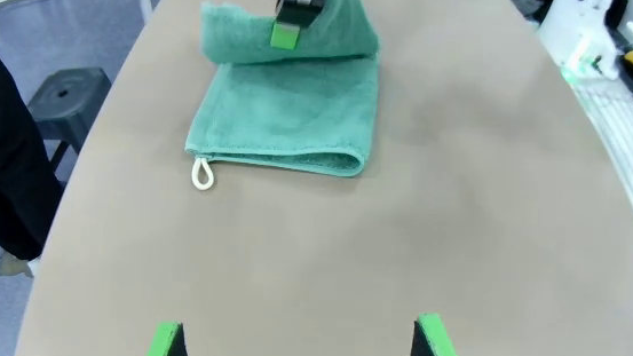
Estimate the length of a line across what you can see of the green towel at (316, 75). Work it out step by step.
Actual size: about 18.3 cm
Edge pixels: (213, 80), (378, 73)
Apparent size = sqrt((378 - 213)^2 + (80 - 73)^2) = 165 px
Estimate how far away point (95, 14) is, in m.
2.277
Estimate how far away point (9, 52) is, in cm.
211.6
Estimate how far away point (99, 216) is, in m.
0.344
